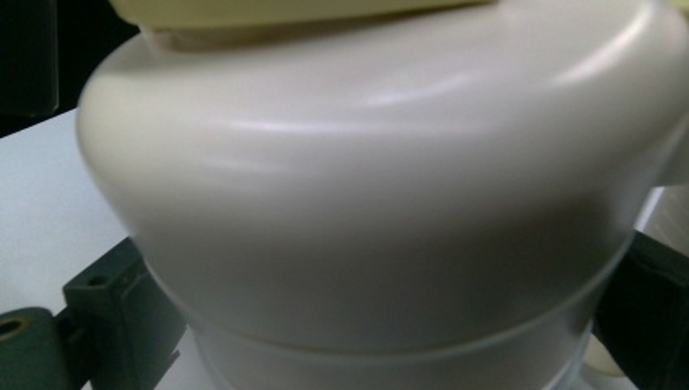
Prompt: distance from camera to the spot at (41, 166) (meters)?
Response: 0.263 m.

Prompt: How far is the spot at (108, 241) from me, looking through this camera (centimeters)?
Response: 19.2 cm.

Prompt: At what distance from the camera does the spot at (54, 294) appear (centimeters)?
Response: 16.7 cm.

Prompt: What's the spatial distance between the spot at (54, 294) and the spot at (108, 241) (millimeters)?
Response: 34 mm.

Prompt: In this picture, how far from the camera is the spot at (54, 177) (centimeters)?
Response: 24.9 cm.

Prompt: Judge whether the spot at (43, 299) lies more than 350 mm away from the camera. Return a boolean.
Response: False

